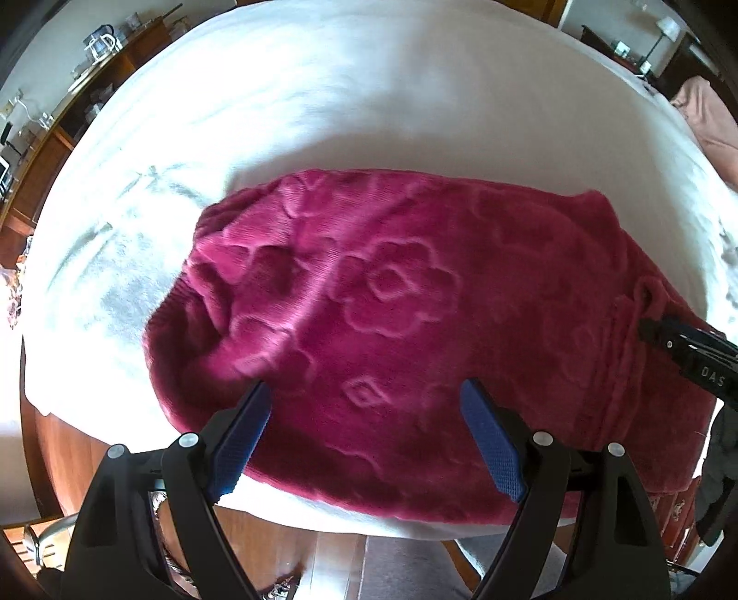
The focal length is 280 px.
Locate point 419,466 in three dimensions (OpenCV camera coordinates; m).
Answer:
(0.037, 0.114, 0.177)

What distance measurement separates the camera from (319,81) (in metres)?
0.262

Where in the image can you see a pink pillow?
(706, 120)

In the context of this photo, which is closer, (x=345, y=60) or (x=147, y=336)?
(x=147, y=336)

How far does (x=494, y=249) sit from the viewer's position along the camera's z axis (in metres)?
0.194

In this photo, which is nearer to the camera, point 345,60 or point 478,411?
point 478,411

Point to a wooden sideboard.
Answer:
(69, 102)

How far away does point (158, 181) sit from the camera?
270 mm

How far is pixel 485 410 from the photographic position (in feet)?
0.311

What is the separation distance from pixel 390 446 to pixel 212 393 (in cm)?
13.5

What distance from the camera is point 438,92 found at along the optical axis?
25.2cm

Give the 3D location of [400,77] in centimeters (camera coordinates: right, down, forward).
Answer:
(3.9, -27.0, 25.5)

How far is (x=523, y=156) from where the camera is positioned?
0.785ft

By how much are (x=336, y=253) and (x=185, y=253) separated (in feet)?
0.564

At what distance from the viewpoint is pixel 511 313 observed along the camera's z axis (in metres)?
0.192

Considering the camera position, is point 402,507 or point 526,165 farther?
point 526,165

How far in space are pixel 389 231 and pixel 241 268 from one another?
0.117 metres

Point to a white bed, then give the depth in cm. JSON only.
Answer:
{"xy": [369, 93], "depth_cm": 25.8}

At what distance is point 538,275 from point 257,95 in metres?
0.372

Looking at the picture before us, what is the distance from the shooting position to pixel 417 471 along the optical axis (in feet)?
0.578
